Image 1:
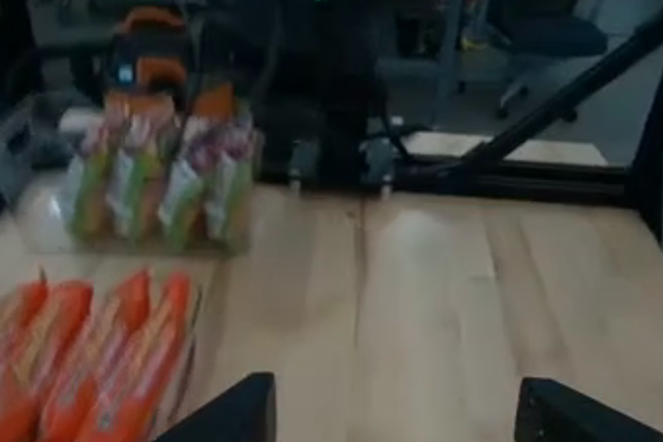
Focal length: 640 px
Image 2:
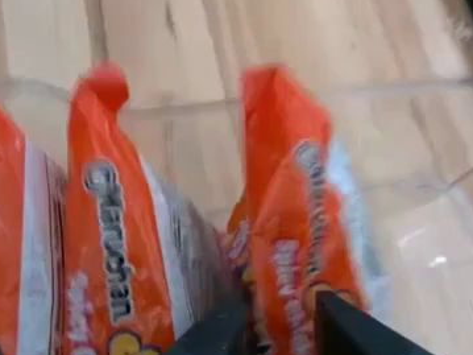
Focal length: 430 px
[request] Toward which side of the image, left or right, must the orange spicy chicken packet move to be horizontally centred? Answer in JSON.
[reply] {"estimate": "left"}
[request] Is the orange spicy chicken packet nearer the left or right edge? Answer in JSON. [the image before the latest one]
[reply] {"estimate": "left"}
